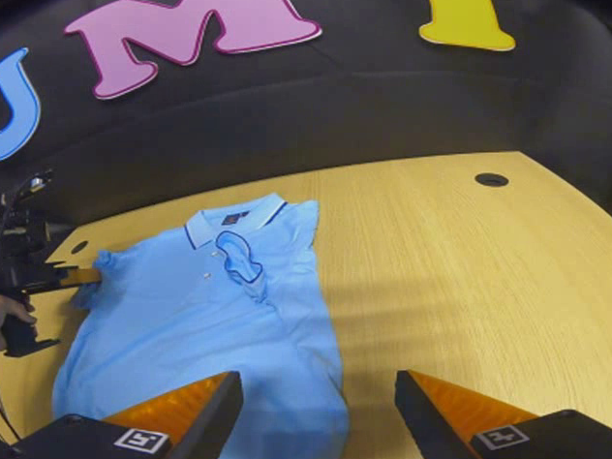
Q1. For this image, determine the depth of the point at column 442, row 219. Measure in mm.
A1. around 352 mm

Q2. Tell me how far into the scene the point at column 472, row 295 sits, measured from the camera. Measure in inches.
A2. around 9.5 in

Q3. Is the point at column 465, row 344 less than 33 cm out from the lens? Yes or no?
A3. yes

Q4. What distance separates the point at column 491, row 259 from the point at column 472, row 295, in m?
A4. around 0.065 m

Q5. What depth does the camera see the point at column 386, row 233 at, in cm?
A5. around 35.4 cm

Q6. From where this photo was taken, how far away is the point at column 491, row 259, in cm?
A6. around 27.2 cm

